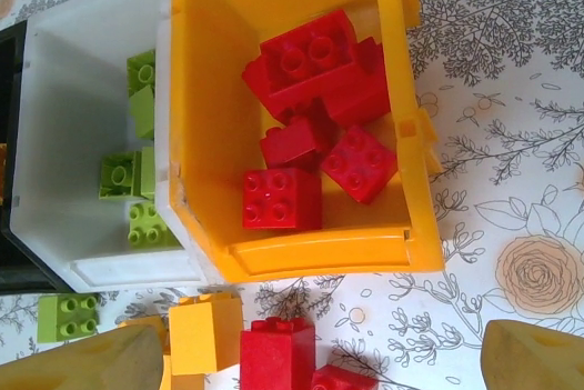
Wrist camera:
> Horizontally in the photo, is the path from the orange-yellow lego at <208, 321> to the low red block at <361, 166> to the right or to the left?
right
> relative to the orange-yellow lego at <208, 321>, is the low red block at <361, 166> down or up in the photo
up
